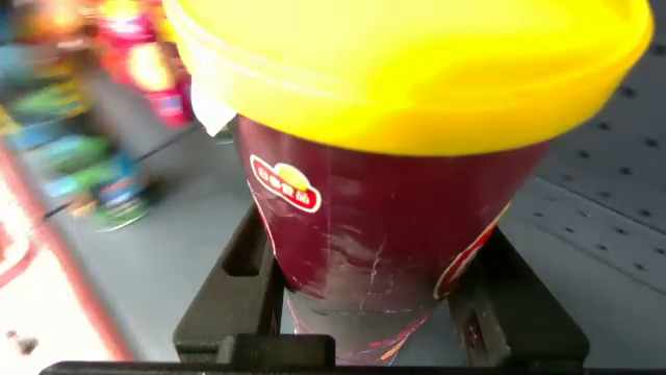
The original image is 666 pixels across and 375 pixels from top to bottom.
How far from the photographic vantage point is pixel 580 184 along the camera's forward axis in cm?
26.5

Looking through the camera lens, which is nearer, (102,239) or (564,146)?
(564,146)

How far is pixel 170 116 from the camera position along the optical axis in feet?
1.370

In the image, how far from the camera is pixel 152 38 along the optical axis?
0.392 metres

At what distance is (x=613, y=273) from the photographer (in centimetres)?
27.8

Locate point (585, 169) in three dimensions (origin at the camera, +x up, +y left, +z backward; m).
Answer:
(0.014, -0.186, -0.257)

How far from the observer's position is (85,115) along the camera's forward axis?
0.817ft

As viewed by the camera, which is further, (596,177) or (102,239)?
(102,239)

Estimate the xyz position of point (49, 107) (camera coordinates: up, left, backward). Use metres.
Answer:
(0.053, 0.190, -0.228)

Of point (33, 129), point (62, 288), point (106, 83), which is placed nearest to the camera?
point (33, 129)

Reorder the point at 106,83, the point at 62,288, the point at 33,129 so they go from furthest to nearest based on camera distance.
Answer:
the point at 106,83, the point at 62,288, the point at 33,129

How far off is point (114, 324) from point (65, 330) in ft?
0.135

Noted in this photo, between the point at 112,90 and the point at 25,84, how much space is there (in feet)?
0.996

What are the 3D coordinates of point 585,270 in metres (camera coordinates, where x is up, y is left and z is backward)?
(-0.067, -0.203, -0.279)

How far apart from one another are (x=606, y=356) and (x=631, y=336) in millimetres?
27

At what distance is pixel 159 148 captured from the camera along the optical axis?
0.398 meters

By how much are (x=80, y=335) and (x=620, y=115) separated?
16.09 inches

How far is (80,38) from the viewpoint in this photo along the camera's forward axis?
0.512 meters

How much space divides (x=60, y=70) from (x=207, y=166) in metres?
0.159

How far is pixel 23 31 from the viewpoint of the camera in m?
0.201

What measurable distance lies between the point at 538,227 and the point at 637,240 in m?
0.065

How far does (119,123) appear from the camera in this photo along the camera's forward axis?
17.03 inches

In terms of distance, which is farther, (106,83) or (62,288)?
(106,83)
